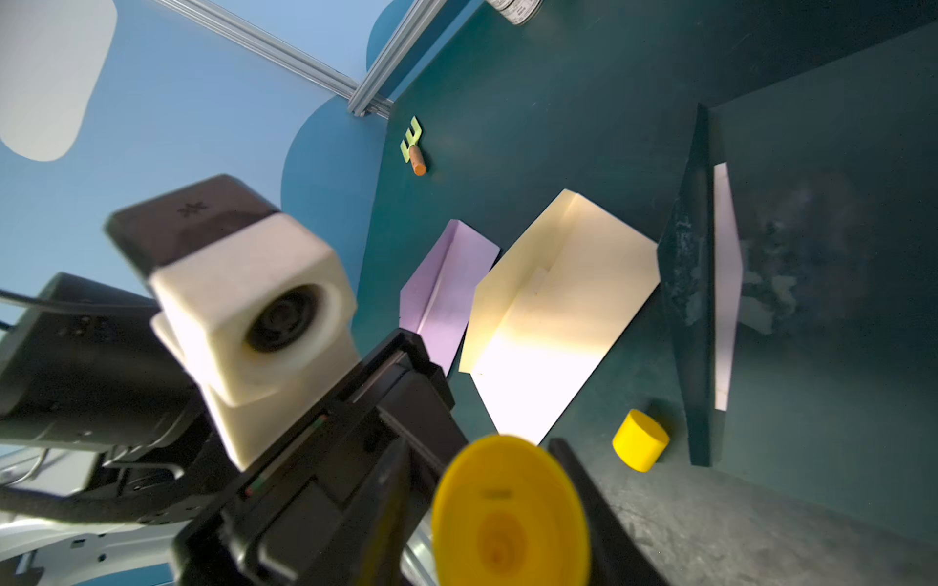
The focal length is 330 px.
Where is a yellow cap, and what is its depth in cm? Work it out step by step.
Location: (640, 442)
Opposite edges: (625, 462), (654, 419)
Span in pixels = sqrt((654 - 625)**2 + (462 - 419)**2) = 52 px
Physical span ~ 3.3 cm
Depth = focal length * physical span / span in pixels = 330 * 3.3 / 52 = 20.9 cm
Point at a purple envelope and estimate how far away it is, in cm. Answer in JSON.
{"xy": [437, 291], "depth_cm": 48.1}
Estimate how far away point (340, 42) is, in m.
0.704
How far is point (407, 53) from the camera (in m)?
0.660
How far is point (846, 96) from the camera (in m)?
0.179
